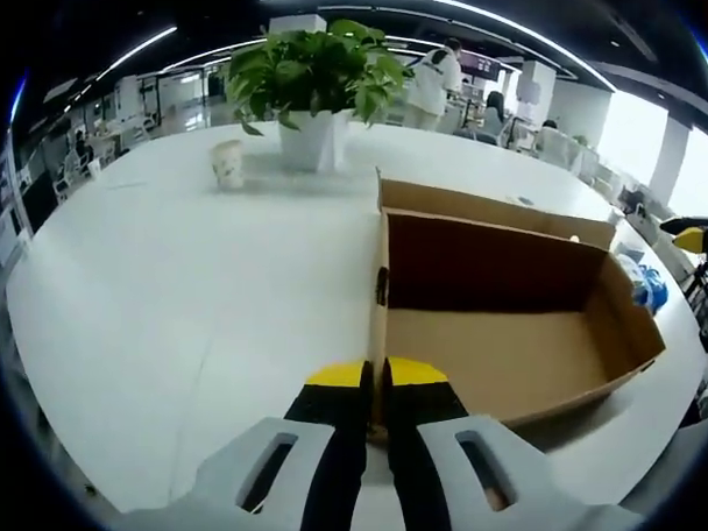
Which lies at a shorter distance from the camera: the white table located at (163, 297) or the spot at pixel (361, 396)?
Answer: spot at pixel (361, 396)
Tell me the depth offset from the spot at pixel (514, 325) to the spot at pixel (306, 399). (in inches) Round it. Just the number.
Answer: -5
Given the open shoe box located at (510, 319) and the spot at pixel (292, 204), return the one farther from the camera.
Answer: spot at pixel (292, 204)
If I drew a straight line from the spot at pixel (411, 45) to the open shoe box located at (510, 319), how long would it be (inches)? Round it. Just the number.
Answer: 270
